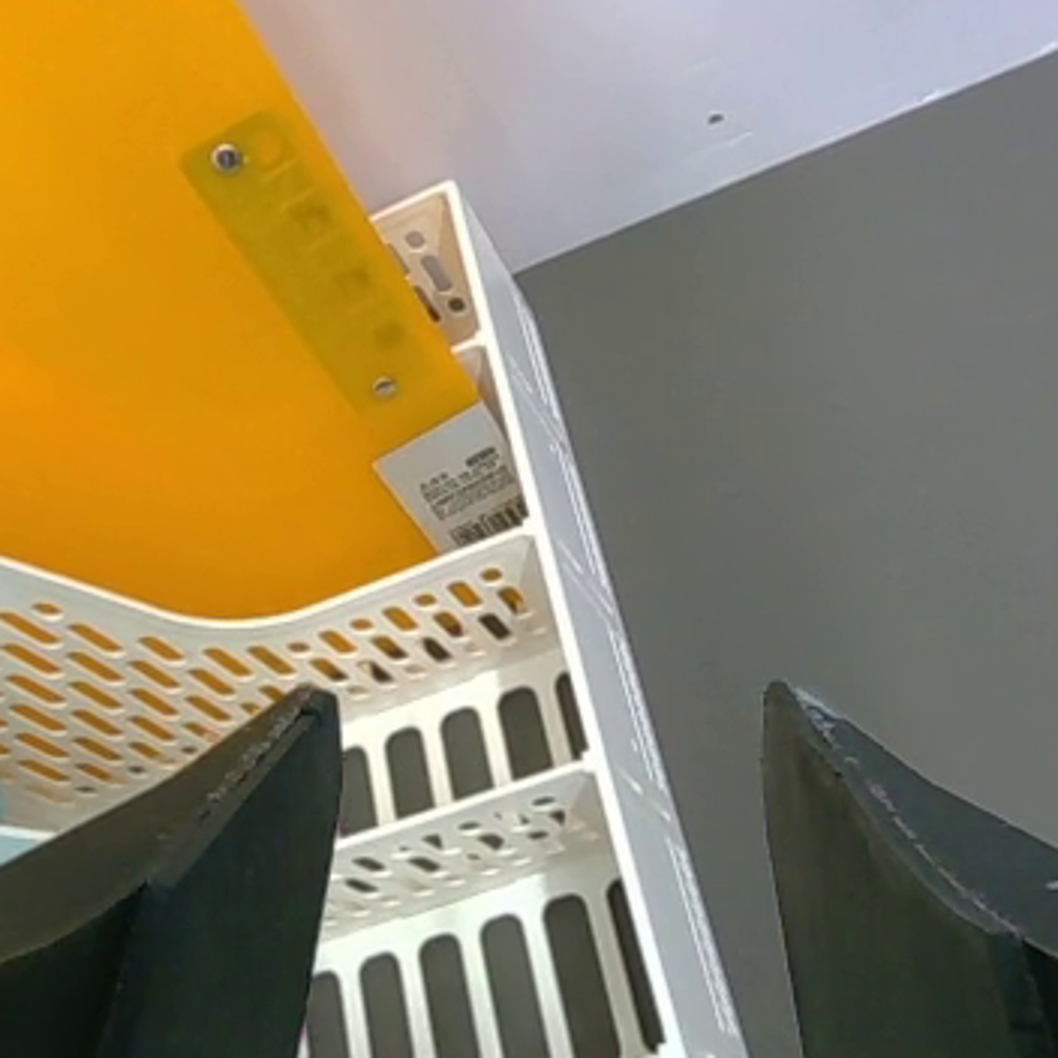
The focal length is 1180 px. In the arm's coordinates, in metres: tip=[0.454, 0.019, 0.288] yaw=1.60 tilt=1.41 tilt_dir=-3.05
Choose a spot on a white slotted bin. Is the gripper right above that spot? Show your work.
White slotted bin: at (518, 981)
Going straight down, the gripper lands at: (841, 1033)
Gap right in the picture ≈ -0.104 m
Gap up in the picture ≈ 0.021 m
Picture right, in the arm's axes = (cos(yaw), sin(yaw)) = (cos(1.60), sin(1.60)) = (-0.029, 1.000)
Picture up, in the arm's axes = (-sin(yaw), cos(yaw)) = (-1.000, -0.029)
Move = gap right * picture right + gap up * picture up = -0.104 * (-0.029, 1.000) + 0.021 * (-1.000, -0.029) = (-0.018, -0.105) m
New position = tip + move = (0.454, 0.019) + (-0.018, -0.105) = (0.436, -0.086) m
Length of the move = sqrt((-0.018)^2 + (-0.105)^2) = 0.107 m
Lined up (within 0.02 m)? 0.107 >= 0.02, so no
